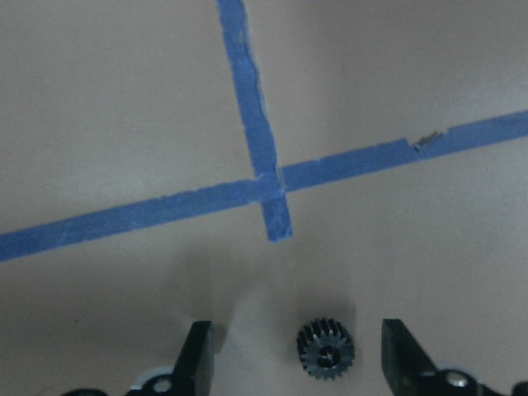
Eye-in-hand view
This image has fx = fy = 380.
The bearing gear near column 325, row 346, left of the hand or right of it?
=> right
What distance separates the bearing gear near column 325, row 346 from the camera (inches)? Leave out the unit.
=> 5.9
